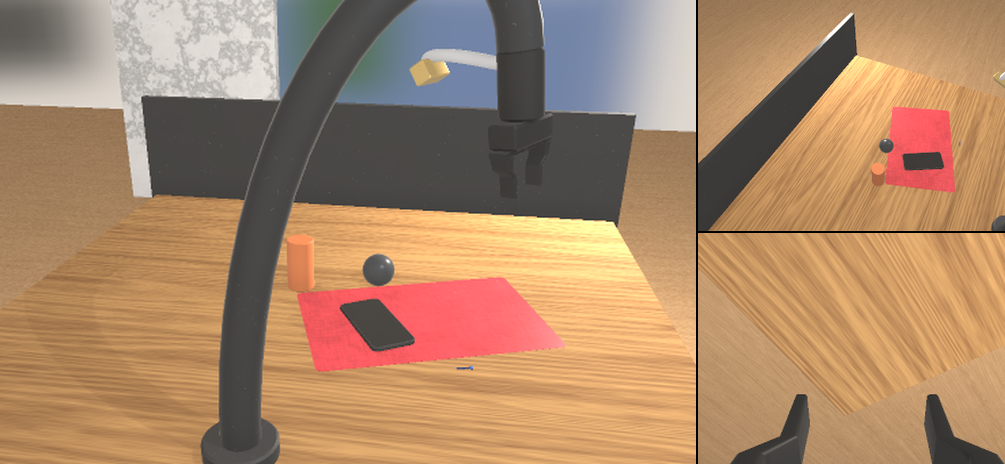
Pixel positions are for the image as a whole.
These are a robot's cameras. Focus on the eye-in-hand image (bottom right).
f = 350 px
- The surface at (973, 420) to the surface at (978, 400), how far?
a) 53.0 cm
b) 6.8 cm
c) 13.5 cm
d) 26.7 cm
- c)
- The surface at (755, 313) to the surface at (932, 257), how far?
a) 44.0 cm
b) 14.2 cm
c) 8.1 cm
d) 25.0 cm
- d)
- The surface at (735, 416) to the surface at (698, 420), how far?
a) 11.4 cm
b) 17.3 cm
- b)
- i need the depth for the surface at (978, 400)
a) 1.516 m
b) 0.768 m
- a)
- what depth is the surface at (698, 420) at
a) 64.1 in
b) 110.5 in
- a)
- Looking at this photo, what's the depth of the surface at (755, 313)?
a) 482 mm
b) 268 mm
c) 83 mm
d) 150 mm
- a)
